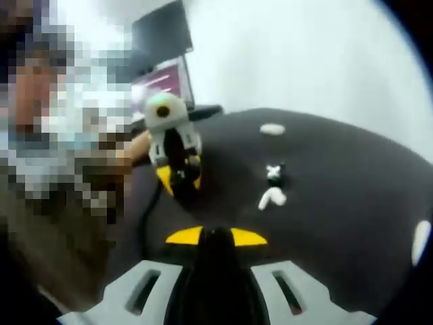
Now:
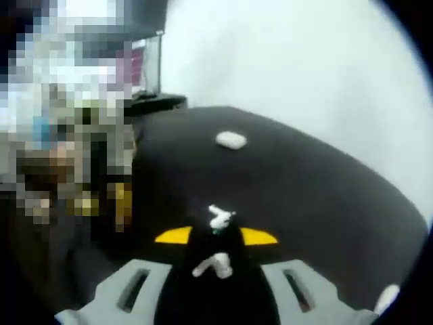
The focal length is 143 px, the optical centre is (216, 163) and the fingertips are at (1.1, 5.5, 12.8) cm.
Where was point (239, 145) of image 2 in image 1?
[280, 132]
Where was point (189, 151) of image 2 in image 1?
[241, 140]
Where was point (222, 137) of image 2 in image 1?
[264, 128]
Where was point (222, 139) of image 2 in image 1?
[265, 130]
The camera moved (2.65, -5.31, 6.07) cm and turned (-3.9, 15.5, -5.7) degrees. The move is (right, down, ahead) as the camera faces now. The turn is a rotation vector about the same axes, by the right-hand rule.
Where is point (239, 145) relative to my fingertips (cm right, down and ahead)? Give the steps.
Match in image 1: (280, 132)
Lens distortion: too large to triangulate
Depth by eye ≈ 28.8 cm
Right of the camera = (x - centre x) · depth / focal length = (239 - 216) · 28.8 / 143 = 4.6 cm
Down from the camera = (y - centre y) · depth / focal length = (145 - 163) · 28.8 / 143 = -3.6 cm
Offset = (right, down, depth) - fingertips = (4.6, -3.6, 28.8) - (1.1, 5.5, 12.8) = (3.5, -9.1, 16.0) cm
Between the fingers? no
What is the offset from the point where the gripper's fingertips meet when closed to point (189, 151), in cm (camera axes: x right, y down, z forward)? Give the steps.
Match in image 1: (241, 140)
Lens distortion: small
With the camera's turn undone = (241, 140) rotated by (3.9, -15.5, 5.7) degrees = (205, 131)
Parallax in y = 131 - 151 = -20 px
Pixels from centre = 131 - 163 = -32 px
Depth = (focal length · move down - pixels from centre · move ahead) / parallax = (143 · (-5.31) - (-32) · 6.07) / (-20) = (-759.33 - (-194.24)) / (-20) = -565.09 / (-20) = 28.3 cm
Right of the camera ≈ -5.4 cm
Down from the camera ≈ -2.5 cm
Offset = (right, down, depth) - fingertips = (-5.4, -2.5, 28.3) - (1.1, 5.5, 12.8) = (-6.5, -8.0, 15.5) cm
Between the fingers? no
